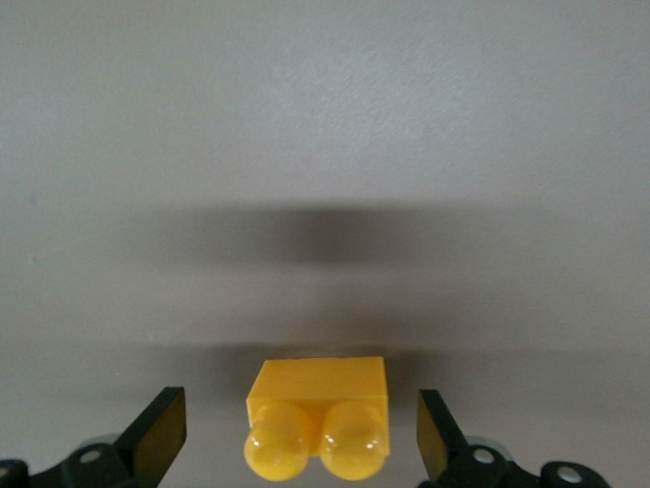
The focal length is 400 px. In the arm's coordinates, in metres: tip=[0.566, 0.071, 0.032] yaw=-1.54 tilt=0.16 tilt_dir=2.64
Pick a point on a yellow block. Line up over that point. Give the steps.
Yellow block: at (318, 423)
Spot straight below the gripper: (314, 349)
Gap right in the image ≈ 0.006 m
Gap up in the image ≈ -0.015 m
Image right, in the arm's axes = (cos(yaw), sin(yaw)) = (cos(-1.54), sin(-1.54)) = (0.031, -1.000)
Image up, in the arm's axes = (-sin(yaw), cos(yaw)) = (1.000, 0.031)
Move = gap right × image right + gap up × image up = 0.006 × (0.031, -1.000) + (-0.015) × (1.000, 0.031) = (-0.015, -0.006) m
Goal = tip + move = (0.566, 0.071) + (-0.015, -0.006) = (0.551, 0.065) m
Length of the move = √((-0.015)² + (-0.006)²) = 0.016 m
Lined up already (within 0.02 m)? 0.016 < 0.02, so yes
